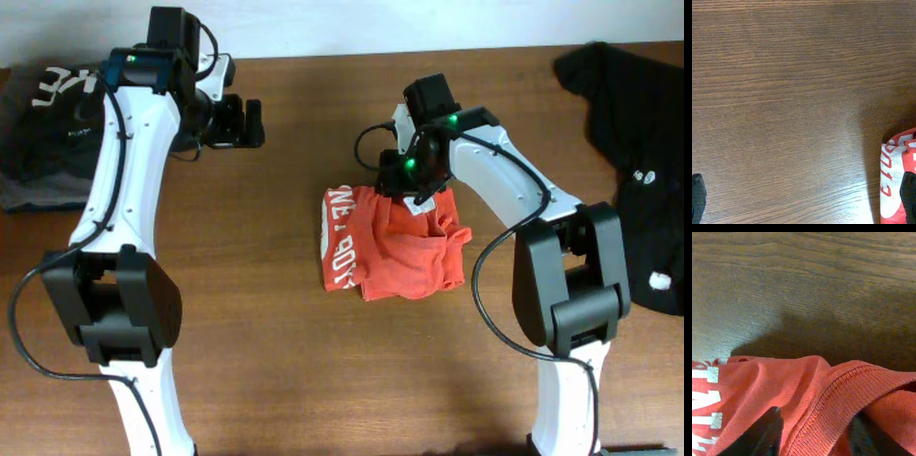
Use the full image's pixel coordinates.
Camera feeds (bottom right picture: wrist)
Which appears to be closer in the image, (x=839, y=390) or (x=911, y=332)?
(x=839, y=390)

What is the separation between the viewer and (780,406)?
0.103 m

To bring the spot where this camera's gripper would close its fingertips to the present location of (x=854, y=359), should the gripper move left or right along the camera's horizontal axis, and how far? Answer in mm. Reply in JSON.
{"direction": "right", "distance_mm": 28}

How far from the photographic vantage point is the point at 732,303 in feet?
0.533

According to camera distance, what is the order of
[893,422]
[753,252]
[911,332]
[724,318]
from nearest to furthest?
1. [893,422]
2. [911,332]
3. [753,252]
4. [724,318]

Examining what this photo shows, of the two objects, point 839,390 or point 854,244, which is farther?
point 854,244

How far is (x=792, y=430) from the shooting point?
0.297ft

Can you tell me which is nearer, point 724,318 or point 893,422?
point 893,422

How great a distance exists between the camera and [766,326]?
0.504 ft

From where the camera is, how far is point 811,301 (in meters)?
0.135

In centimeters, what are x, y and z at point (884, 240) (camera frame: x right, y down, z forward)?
(4.5, -5.7, 10.9)

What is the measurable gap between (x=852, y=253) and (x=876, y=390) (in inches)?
3.20

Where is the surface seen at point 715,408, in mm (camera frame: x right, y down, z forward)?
(-50, 36, 116)

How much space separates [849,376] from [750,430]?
0.045 metres

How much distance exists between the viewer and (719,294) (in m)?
0.166

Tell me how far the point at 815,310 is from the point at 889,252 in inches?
2.17

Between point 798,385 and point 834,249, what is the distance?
83mm

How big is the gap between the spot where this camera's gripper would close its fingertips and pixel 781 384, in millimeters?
24

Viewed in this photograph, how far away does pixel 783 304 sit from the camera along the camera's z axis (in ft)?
0.472

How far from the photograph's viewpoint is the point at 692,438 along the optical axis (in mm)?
123

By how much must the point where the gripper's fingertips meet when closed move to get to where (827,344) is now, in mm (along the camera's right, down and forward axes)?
(11, -34, 41)

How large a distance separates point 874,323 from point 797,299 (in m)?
0.054

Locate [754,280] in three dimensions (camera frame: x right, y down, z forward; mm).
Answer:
(-36, -47, 149)

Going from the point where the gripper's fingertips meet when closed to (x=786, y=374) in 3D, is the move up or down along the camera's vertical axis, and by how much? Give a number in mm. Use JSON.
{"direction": "up", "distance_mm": 18}

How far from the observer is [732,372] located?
0.115 meters

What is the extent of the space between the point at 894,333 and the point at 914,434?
0.191 feet

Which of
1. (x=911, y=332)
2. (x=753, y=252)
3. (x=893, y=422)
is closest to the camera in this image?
(x=893, y=422)
